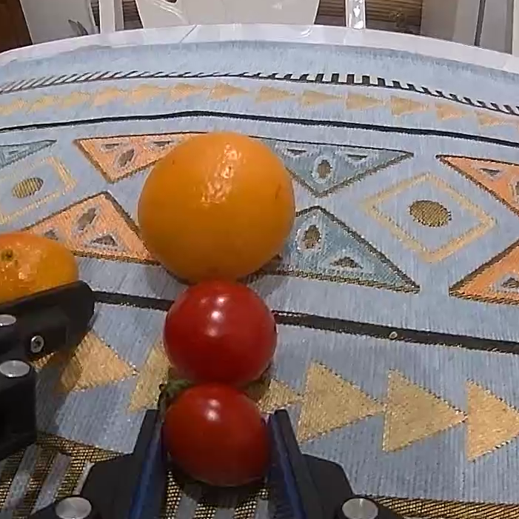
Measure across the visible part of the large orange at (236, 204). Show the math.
Actual size ~ 5.4 cm
Edges: (138, 211), (293, 201)
Size in pixels = sqrt((293 - 138)**2 + (211 - 201)**2) = 155 px
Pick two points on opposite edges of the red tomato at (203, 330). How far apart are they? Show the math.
Actual size ~ 3.2 cm
Edges: (164, 326), (276, 338)
Size in pixels = sqrt((276 - 164)**2 + (338 - 326)**2) = 113 px
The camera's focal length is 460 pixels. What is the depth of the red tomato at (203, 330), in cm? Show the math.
Distance from the camera = focal length * actual size / size in pixels = 460 * 3.2 / 113 = 13.0 cm
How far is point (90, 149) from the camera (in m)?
0.240
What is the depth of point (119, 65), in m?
0.334
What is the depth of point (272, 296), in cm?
16.4
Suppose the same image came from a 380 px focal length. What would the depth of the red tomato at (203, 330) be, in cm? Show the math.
Distance from the camera = focal length * actual size / size in pixels = 380 * 3.2 / 113 = 10.8 cm
